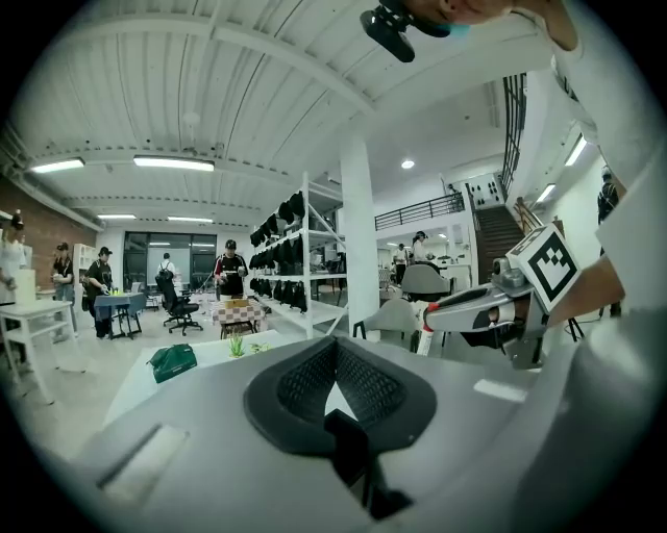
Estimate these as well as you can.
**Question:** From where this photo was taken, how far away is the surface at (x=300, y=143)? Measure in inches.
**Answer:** 75.3 in.

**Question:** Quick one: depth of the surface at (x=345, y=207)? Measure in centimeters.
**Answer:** 159.7 cm.

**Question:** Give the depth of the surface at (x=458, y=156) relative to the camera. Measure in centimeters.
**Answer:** 420.8 cm.

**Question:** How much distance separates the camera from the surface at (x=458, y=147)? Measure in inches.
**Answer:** 144.3 in.

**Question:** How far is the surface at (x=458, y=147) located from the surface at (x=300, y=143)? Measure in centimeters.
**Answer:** 527.4 cm.

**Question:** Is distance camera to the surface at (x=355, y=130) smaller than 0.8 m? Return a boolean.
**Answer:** False

